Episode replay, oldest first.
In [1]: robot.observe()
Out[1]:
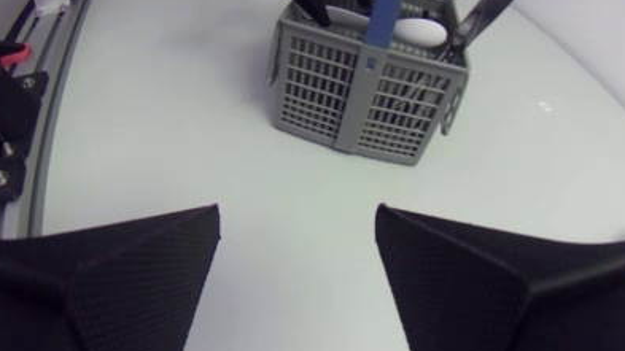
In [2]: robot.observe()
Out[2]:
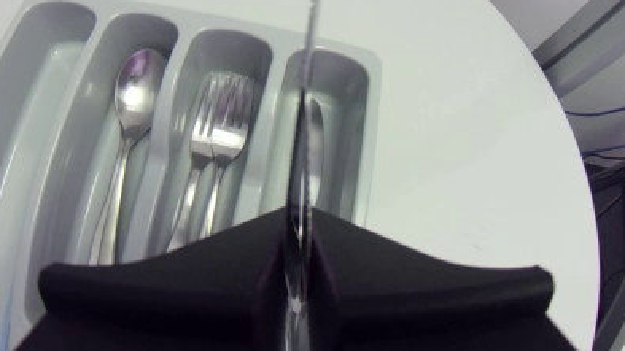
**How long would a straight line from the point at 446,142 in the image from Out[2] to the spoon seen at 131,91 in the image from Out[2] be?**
~25.3 cm

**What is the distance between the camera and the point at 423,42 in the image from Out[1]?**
~27.1 cm

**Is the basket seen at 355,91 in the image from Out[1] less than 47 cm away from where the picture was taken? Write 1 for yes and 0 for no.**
1

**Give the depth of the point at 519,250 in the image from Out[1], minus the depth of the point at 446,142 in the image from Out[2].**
-23.2 cm

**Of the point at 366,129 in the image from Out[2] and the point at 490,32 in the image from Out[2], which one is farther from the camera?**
the point at 490,32 in the image from Out[2]

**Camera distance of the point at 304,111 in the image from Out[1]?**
~31.5 cm

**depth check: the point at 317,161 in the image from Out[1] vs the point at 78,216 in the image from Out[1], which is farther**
the point at 317,161 in the image from Out[1]

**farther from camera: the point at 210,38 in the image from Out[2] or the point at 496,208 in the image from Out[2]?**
the point at 496,208 in the image from Out[2]

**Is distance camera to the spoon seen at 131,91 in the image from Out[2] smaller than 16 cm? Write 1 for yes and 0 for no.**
0

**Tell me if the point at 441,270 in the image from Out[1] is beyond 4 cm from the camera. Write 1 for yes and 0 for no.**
1

